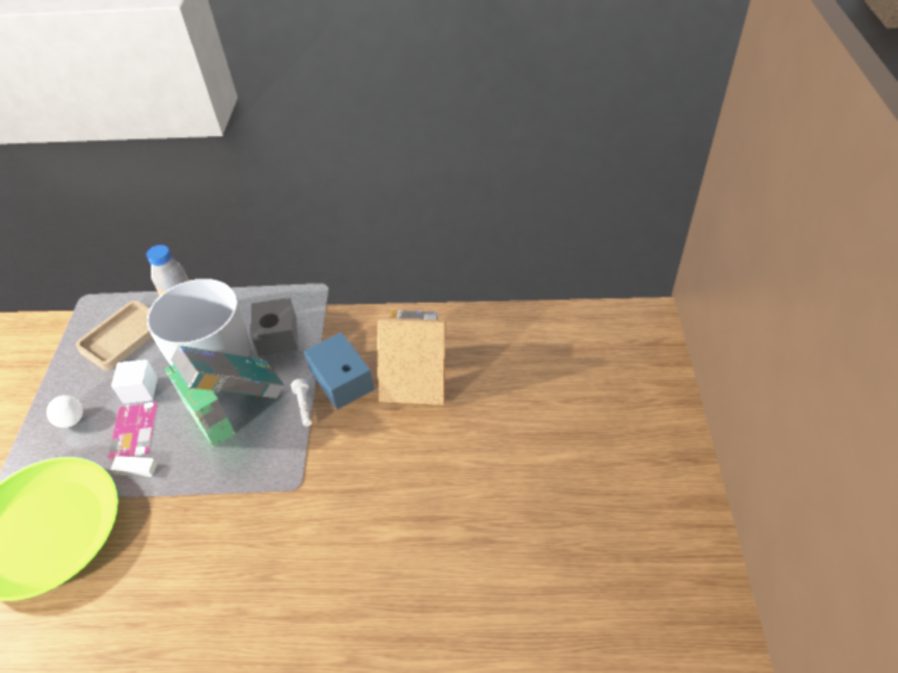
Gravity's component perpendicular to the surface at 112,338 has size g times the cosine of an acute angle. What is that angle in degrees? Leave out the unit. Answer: 0
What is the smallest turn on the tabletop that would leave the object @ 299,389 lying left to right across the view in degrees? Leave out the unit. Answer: 73
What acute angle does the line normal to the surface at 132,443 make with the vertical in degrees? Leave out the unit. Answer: 0
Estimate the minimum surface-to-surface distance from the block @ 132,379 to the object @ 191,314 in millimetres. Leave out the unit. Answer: 24
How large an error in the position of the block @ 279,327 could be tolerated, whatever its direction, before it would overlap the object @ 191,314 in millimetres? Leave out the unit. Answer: 8
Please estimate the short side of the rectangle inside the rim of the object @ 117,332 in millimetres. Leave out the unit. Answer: 67
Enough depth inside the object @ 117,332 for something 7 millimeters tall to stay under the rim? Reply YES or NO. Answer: YES
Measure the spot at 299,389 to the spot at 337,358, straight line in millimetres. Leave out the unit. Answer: 69
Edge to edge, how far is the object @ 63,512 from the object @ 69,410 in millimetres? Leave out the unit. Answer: 57
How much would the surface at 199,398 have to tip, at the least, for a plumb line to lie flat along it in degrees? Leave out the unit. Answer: 89
